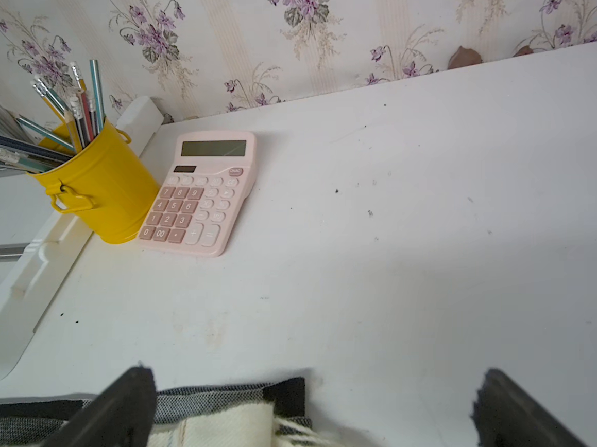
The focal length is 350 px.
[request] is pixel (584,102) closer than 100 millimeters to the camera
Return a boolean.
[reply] False
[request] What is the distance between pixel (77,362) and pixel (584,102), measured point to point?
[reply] 559 millimeters
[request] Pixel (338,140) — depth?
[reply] 420 millimeters
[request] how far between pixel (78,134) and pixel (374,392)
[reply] 331 millimeters
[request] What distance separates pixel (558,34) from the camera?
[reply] 420 millimeters
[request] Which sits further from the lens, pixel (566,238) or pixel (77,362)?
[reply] Pixel (77,362)
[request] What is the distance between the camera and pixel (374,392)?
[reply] 254 millimeters
